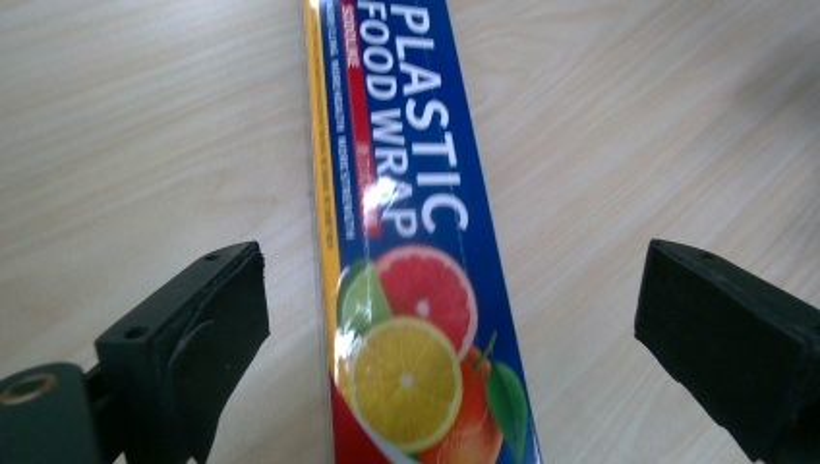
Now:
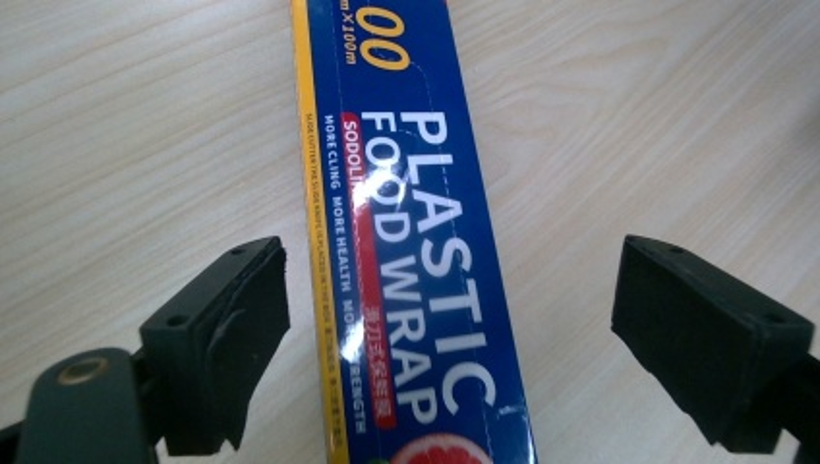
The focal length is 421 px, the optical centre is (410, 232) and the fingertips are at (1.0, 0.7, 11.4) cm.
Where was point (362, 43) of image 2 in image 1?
out of view
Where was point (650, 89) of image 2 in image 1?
[611, 45]
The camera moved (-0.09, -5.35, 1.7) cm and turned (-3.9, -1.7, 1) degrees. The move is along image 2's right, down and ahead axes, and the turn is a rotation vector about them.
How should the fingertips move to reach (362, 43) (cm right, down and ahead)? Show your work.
Same point in image 1: out of view, so can't triangulate
Estimated depth: about 12.4 cm
Right of the camera = (x - centre x) * depth / focal length = (362 - 410) * 12.4 / 421 = -1.4 cm
Down from the camera = (y - centre y) * depth / focal length = (43 - 232) * 12.4 / 421 = -5.6 cm
From the fingertips = (right, down, depth) - fingertips = (-1.4, -5.6, 12.4) - (1.0, 0.7, 11.4) = (-2.4, -6.3, 1.0) cm
Between the fingers? no
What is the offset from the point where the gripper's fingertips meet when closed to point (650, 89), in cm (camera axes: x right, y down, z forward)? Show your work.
Same point in image 1: (611, 45)
Lens distortion: small
With the camera's turn undone = (611, 45) rotated by (3.9, 1.7, -1) degrees = (630, 3)
Parallax in y = 3 - 89 = -86 px
Pixels from centre = 3 - 232 = -229 px
Depth = (focal length * move down - pixels from centre * move ahead) / parallax = (421 * (-5.35) - (-229) * 1.7) / (-86) = (-2252.35 - (-389.3)) / (-86) = -1863.05 / (-86) = 21.7 cm
Right of the camera: about 12.6 cm
Down from the camera: about -7.4 cm
From the fingertips = (right, down, depth) - fingertips = (12.6, -7.4, 21.7) - (1.0, 0.7, 11.4) = (11.6, -8.1, 10.3) cm
Between the fingers? no
